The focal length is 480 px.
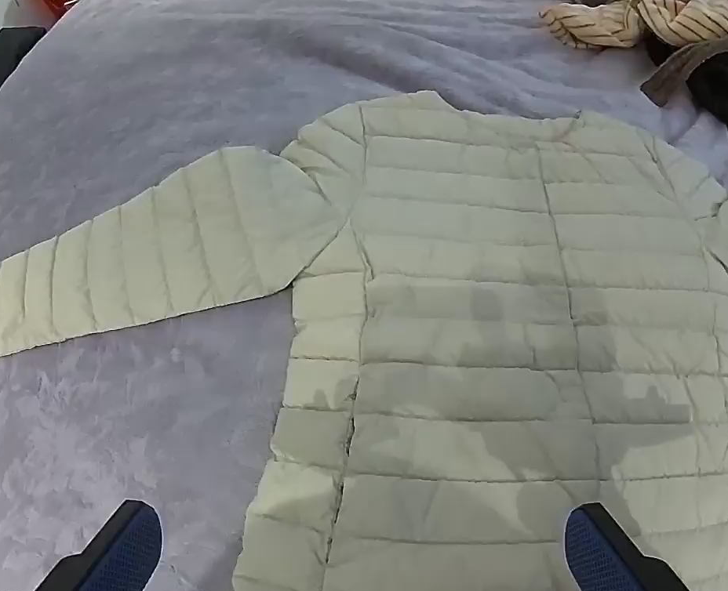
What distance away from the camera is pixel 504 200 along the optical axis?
46.9 centimetres

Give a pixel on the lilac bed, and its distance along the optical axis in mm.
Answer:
(81, 458), 381 mm

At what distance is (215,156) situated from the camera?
1.698ft

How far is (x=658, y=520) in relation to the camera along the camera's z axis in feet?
1.011

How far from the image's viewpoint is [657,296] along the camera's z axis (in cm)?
41.2

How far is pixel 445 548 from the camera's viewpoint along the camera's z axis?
30.7 centimetres

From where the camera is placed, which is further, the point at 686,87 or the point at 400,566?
the point at 686,87

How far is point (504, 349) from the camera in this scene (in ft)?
1.284

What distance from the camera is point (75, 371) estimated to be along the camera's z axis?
1.401 ft

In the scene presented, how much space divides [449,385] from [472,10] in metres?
0.733

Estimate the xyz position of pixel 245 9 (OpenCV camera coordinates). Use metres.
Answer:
(-0.216, -0.553, 0.791)

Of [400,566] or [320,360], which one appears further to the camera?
[320,360]

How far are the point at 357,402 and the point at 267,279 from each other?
15.5 cm

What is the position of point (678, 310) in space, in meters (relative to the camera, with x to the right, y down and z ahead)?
(0.306, 0.003, 0.404)

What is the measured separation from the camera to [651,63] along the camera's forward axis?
70.9cm

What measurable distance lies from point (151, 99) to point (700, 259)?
0.755 m

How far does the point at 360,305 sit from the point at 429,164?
7.23 inches

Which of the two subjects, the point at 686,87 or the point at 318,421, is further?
the point at 686,87
